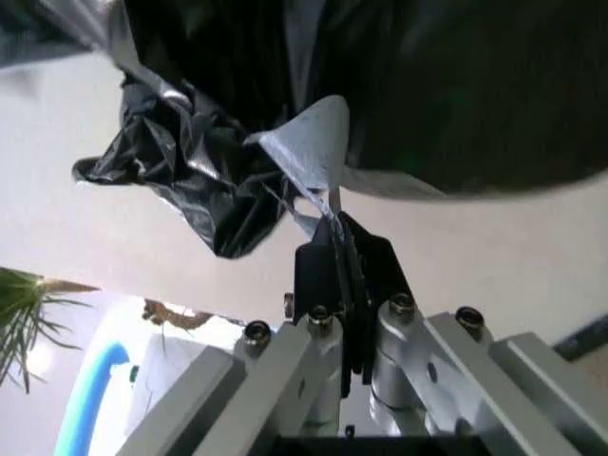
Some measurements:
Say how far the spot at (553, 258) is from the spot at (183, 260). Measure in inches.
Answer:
22.8 in
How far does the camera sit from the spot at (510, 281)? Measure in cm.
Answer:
47.8 cm
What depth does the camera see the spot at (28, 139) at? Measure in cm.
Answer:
39.2 cm
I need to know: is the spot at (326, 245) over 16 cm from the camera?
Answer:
no
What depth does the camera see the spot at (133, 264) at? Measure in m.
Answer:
0.569 m
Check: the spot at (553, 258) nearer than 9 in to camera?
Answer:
no
